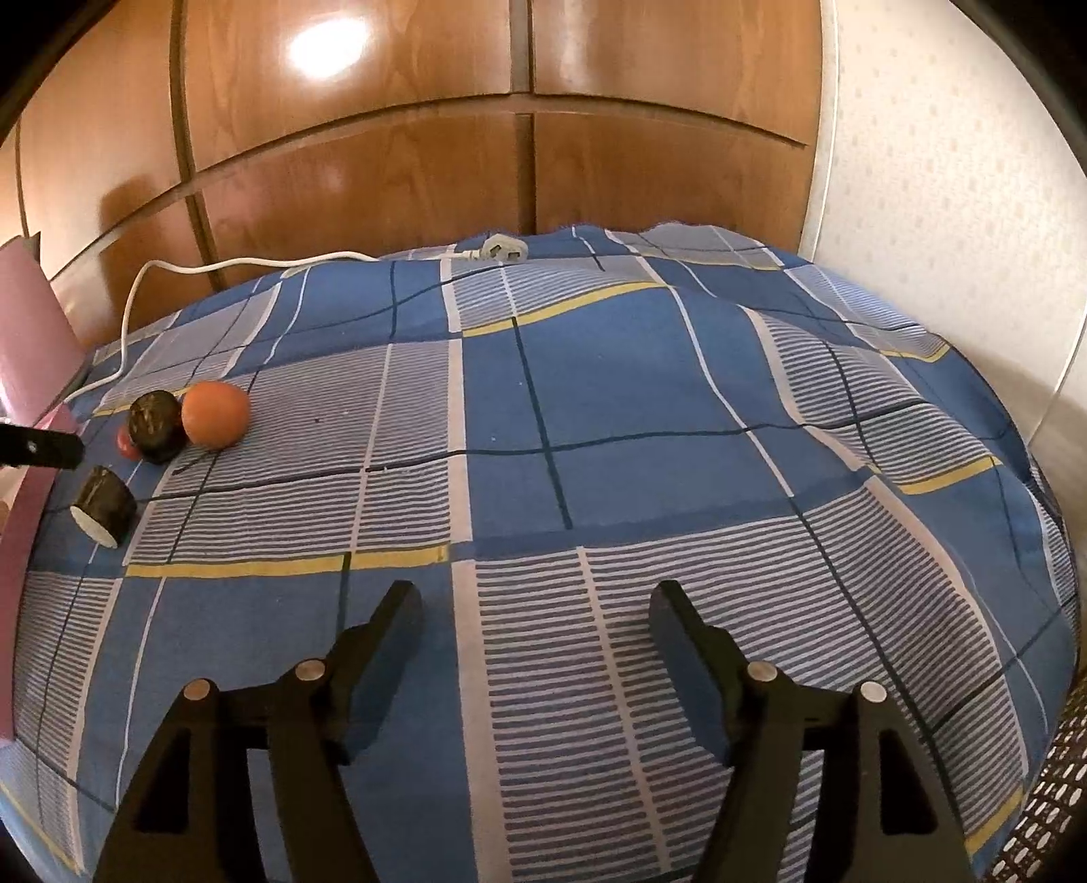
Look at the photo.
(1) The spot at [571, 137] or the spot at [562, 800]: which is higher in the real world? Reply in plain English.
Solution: The spot at [571, 137] is higher.
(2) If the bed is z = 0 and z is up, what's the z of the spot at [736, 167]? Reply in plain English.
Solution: Its height is 11.2 centimeters.
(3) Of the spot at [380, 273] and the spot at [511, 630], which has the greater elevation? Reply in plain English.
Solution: It's the spot at [380, 273].
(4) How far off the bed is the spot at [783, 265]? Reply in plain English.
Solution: Its height is 1.7 centimeters.
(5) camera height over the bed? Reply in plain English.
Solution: It's 11.6 centimeters up.
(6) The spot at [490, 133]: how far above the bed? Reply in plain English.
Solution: It's 12.9 centimeters up.
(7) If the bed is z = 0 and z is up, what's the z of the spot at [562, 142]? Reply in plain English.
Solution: Its height is 11.7 centimeters.
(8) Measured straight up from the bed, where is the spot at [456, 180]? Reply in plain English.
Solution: Its height is 7.8 centimeters.
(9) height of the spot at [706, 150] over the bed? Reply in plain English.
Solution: Its height is 12.6 centimeters.
